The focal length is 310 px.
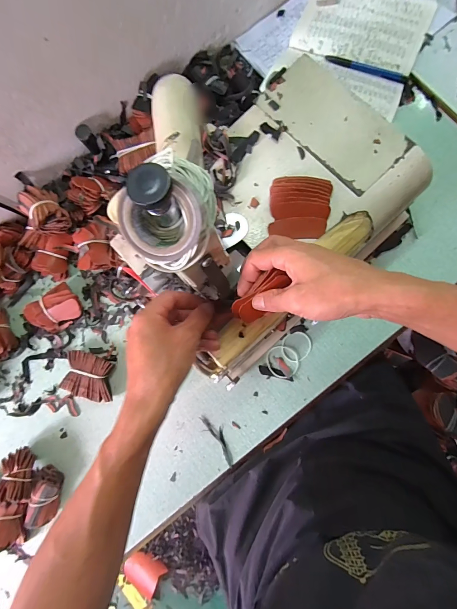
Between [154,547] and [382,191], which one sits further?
[154,547]

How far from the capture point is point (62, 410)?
1.682 feet

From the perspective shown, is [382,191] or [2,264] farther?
[2,264]

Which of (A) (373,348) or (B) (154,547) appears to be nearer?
(A) (373,348)

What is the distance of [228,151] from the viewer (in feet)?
1.219

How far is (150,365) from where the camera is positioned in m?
0.282

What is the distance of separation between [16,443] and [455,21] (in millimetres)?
988

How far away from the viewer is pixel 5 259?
50.8 cm

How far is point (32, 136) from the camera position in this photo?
0.443 metres

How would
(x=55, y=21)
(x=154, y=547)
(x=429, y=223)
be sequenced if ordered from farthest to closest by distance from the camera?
(x=154, y=547) → (x=429, y=223) → (x=55, y=21)

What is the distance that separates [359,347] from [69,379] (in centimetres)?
45.6

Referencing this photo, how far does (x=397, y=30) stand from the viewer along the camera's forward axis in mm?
505

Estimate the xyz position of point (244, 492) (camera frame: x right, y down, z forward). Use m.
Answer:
(0.023, 0.274, 0.455)

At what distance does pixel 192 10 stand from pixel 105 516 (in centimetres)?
62.8

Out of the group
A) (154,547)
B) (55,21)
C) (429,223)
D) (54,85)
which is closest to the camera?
(55,21)

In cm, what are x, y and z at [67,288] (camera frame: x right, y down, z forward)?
(-27.1, -2.7, 52.2)

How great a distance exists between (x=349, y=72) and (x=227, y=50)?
8.21 inches

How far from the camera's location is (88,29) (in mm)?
374

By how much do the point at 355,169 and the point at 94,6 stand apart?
0.357 metres

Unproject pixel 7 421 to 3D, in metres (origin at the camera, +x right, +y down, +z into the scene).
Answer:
(-0.369, 0.195, 0.520)

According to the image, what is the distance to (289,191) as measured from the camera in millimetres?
355

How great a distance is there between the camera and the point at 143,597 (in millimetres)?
1120

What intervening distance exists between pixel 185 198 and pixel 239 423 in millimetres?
405
